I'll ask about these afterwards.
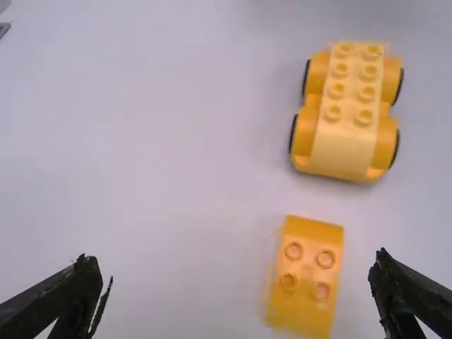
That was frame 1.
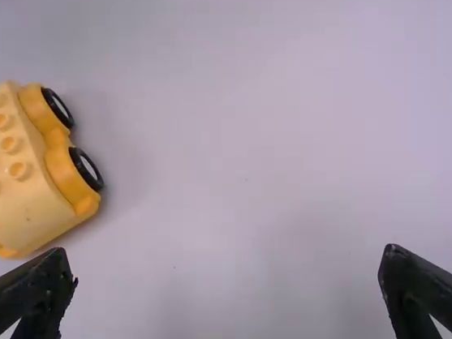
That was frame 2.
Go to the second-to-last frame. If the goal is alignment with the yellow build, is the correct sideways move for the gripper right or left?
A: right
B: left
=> A: right
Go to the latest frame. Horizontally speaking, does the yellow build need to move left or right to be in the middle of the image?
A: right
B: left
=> A: right
